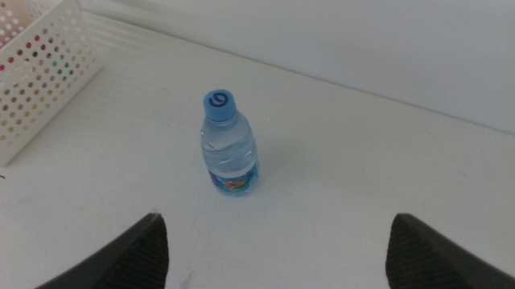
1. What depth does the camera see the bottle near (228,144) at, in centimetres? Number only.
39.3
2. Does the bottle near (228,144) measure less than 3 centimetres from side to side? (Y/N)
N.
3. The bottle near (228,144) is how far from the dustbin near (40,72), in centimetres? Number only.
31.9
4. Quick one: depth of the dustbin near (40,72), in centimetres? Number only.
51.9
